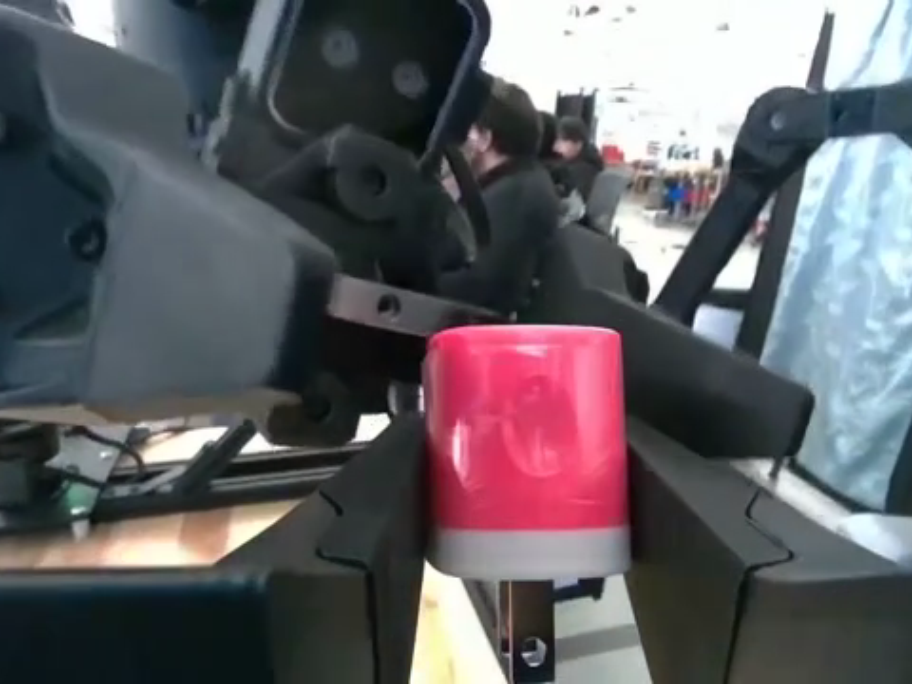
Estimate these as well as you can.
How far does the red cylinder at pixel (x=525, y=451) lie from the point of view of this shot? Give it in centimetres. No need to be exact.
It's 8 centimetres away.
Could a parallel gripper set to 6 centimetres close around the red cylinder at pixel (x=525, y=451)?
Yep.
